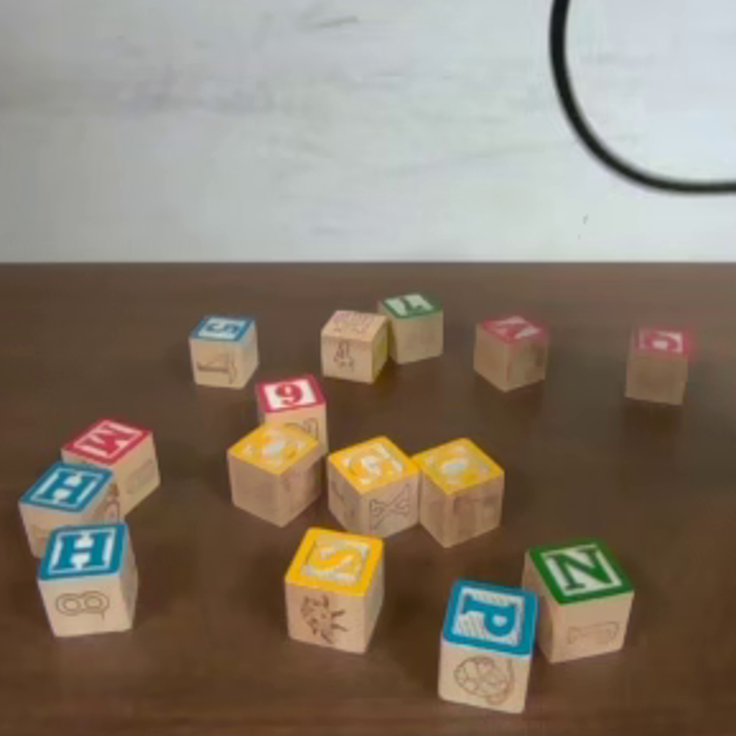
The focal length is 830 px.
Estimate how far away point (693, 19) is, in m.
0.534
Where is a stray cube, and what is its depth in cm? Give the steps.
Position in the image: (490, 630)
Edge pixels: (478, 707), (496, 586)
Size in pixels = √((496 − 478)² + (707 − 586)²) = 122 px
Real size ≈ 4.1 cm
Depth = focal length × real size ÷ size in pixels = 830 × 4.1 ÷ 122 = 27.9 cm
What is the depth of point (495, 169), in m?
0.589
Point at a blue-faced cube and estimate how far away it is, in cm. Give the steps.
Position in the image: (87, 564)
Edge pixels: (83, 529), (92, 632)
Size in pixels = √((92 − 83)² + (632 − 529)²) = 103 px
Real size ≈ 3.9 cm
Depth = focal length × real size ÷ size in pixels = 830 × 3.9 ÷ 103 = 31.4 cm
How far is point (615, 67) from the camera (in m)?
0.551
